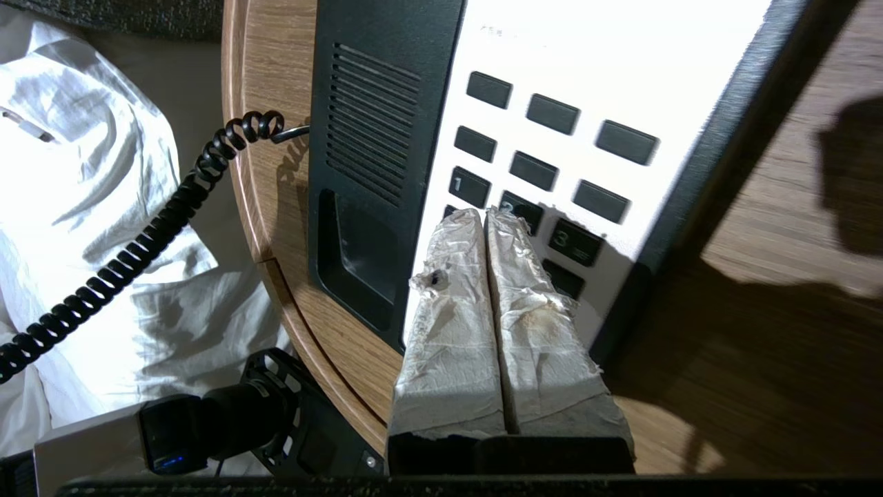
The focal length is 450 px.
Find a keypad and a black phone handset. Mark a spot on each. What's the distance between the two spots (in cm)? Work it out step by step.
Keypad: at (574, 242), depth ≈ 12.7 cm
Black phone handset: at (32, 342), depth ≈ 21.5 cm
Offset across the image ≈ 24.3 cm
Depth offset = 21.5 − 12.7 = 8.8 cm
Straight-line distance = √(offset across the image² + depth offset²) = √(24.3² + 8.8²) = 25.8 cm
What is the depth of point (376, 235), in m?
0.192
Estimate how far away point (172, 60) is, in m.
0.520
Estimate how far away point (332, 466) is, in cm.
52.5
